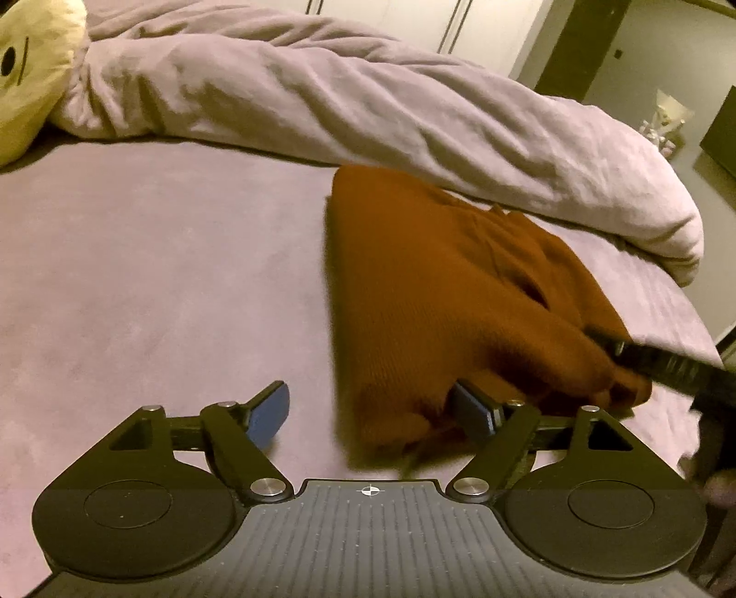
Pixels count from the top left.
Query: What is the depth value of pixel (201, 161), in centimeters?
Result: Roughly 32.8 cm from the viewpoint.
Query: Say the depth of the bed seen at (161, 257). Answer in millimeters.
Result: Somewhere near 230 mm.
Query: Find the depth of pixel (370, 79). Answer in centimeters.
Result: Around 36.3 cm.
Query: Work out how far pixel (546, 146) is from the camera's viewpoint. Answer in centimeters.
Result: Roughly 39.3 cm from the viewpoint.
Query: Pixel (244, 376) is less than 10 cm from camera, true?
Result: No.
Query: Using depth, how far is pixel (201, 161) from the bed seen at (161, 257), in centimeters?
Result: Roughly 15.9 cm in a straight line.
